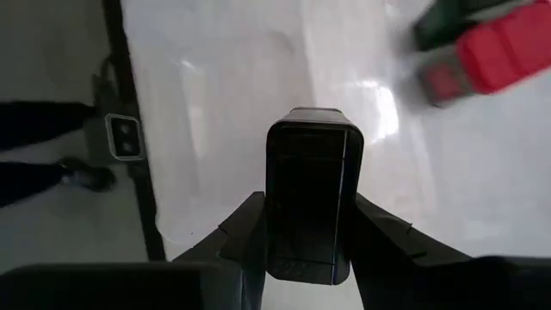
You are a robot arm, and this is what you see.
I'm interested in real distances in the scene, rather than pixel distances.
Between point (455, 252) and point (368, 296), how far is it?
Approximately 3.0 centimeters
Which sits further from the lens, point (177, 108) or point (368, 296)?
Point (177, 108)
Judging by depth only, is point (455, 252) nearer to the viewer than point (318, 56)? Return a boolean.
True
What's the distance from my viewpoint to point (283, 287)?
Approximately 29.3 centimeters
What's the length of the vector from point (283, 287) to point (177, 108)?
Approximately 22.2 centimeters
